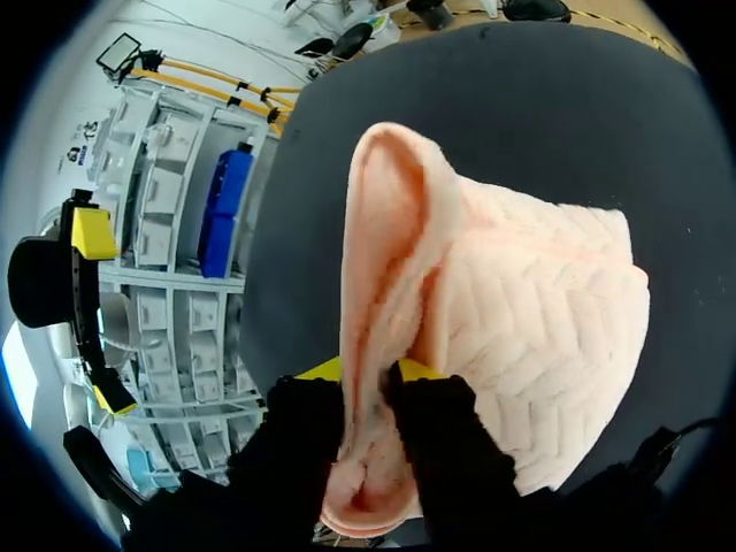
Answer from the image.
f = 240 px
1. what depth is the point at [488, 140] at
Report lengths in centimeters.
It's roughly 16.6 centimeters from the lens.
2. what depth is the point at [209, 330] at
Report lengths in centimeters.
It's roughly 162.6 centimeters from the lens.
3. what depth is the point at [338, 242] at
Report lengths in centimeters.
It's roughly 28.3 centimeters from the lens.
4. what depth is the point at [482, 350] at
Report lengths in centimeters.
It's roughly 12.6 centimeters from the lens.
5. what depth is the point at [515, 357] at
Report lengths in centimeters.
It's roughly 11.7 centimeters from the lens.
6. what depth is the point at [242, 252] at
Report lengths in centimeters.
It's roughly 170.4 centimeters from the lens.
